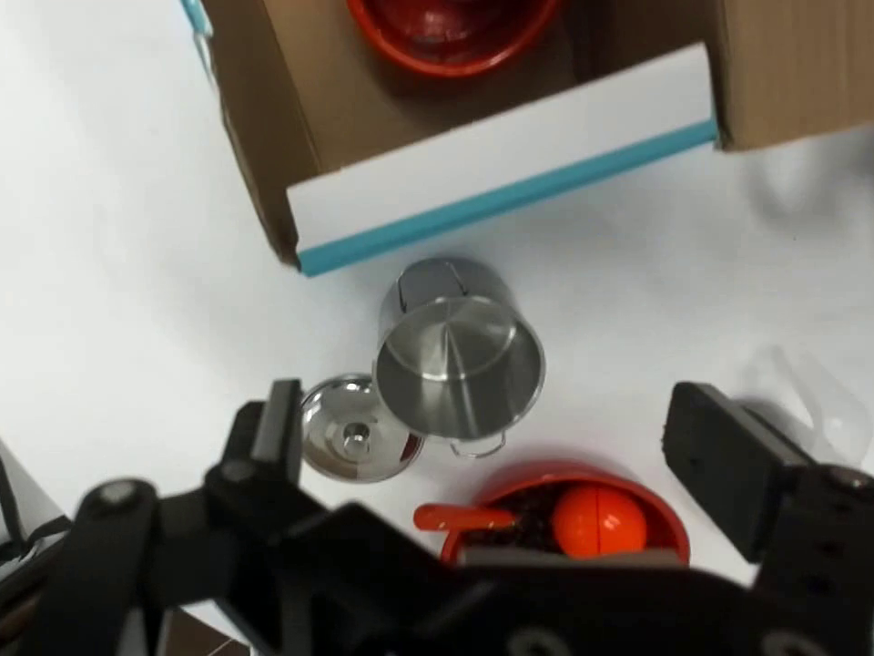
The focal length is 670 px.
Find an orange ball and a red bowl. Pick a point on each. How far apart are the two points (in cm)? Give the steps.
Orange ball: at (600, 520), depth ≈ 42.4 cm
Red bowl: at (546, 476), depth ≈ 42.5 cm
Difference in the image plane ≈ 4.4 cm
Depth difference = 42.5 − 42.4 = 0.1 cm
Distance = √(difference in the image plane² + depth difference²) = √(4.4² + 0.1²) = 4.4 cm
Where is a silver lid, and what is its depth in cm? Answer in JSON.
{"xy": [356, 443], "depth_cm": 46.8}
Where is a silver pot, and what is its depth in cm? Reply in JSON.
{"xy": [459, 355], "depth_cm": 43.3}
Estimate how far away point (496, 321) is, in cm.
41.6
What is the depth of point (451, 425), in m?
0.394
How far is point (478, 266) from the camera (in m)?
0.408
